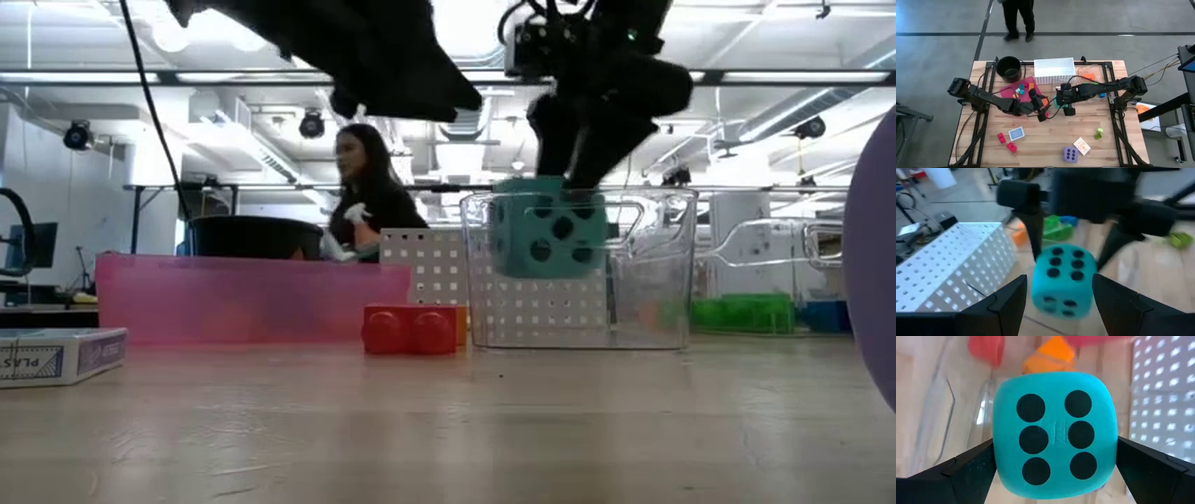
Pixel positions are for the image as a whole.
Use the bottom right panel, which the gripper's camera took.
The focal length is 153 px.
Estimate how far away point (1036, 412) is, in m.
0.090
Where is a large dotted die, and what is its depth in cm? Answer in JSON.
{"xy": [1054, 434], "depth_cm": 9.1}
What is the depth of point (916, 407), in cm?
18.4
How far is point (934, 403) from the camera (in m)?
0.189
